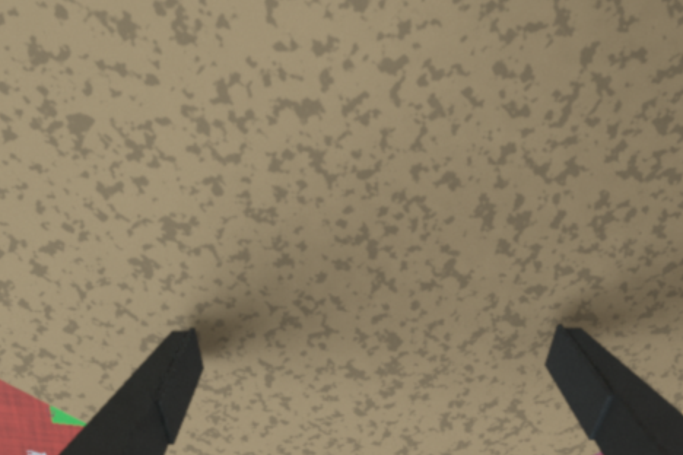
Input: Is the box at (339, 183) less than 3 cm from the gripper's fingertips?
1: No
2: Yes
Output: 1
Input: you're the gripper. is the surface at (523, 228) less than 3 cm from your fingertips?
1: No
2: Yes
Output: 1
